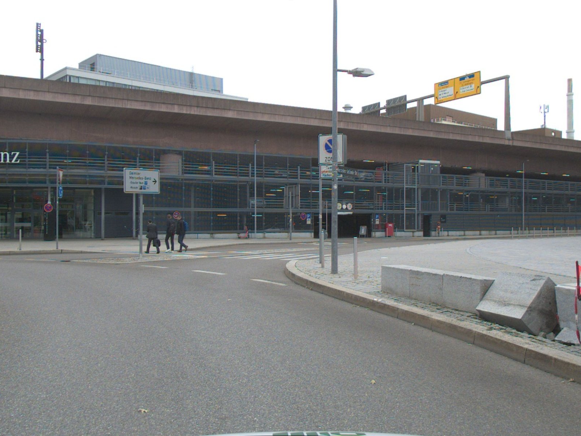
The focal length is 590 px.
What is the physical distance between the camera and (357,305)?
1088 cm

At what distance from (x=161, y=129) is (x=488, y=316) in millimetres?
47867

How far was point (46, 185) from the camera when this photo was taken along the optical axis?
4386cm

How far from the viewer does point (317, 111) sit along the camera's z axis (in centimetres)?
5680

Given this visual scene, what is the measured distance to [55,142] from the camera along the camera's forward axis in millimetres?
44079

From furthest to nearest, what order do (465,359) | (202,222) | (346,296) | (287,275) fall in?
(202,222) > (287,275) > (346,296) > (465,359)

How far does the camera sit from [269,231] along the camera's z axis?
173ft

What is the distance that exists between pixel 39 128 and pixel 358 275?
42366 mm

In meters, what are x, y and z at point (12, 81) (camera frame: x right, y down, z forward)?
(-20.80, -9.73, 43.72)

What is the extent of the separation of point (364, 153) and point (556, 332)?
57395 millimetres

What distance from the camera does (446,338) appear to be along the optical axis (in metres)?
7.93

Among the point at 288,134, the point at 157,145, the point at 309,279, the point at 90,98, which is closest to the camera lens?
the point at 309,279

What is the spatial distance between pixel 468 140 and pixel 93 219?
138ft

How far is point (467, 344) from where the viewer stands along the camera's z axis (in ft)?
24.9

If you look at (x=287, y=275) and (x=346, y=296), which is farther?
(x=287, y=275)

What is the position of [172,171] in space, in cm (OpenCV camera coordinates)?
(-978, -367, 4840)

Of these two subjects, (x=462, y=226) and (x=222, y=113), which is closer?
(x=222, y=113)

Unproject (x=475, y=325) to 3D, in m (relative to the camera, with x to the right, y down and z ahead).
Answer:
(2.52, 1.39, 8.00)

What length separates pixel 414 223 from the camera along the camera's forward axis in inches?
2459

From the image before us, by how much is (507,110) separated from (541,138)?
686 cm

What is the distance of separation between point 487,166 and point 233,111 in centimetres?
3766

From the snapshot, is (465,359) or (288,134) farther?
(288,134)

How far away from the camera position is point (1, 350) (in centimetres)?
670
